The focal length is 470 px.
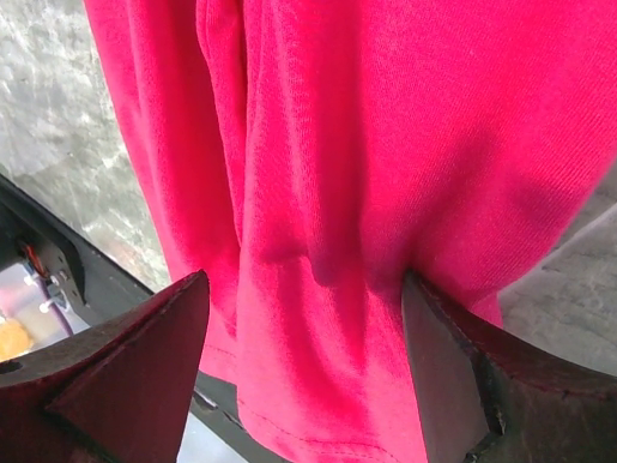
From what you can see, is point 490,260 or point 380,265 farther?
point 380,265

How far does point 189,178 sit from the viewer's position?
168mm

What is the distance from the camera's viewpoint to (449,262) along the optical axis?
0.125m

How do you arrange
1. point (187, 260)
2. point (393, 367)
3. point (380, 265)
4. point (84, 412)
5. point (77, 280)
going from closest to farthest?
point (84, 412) → point (380, 265) → point (393, 367) → point (187, 260) → point (77, 280)

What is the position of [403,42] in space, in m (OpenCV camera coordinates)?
(0.021, -0.042, 0.104)

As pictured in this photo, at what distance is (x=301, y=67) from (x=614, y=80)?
6.6cm

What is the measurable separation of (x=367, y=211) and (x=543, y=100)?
0.056 m

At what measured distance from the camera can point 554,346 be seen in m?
0.127

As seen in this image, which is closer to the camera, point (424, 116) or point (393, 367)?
point (424, 116)

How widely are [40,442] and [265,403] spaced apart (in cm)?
14.8

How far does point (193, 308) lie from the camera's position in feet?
0.433

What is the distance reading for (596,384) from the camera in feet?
0.201

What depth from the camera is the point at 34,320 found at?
2.076 feet

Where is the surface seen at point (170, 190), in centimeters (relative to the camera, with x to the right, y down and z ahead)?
(-4.9, -1.5, 16.9)

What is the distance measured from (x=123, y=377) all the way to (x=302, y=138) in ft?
0.231

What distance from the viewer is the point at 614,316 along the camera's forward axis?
0.364 feet

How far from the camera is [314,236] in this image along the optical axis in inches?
5.57

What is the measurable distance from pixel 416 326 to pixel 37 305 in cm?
55.5

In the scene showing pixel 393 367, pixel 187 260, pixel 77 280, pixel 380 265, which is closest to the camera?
pixel 380 265

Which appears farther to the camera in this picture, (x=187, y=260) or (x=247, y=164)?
(x=187, y=260)

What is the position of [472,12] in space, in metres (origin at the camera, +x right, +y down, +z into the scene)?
(0.033, -0.044, 0.093)

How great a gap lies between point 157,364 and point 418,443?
11.8 cm

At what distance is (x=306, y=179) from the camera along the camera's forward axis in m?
0.130
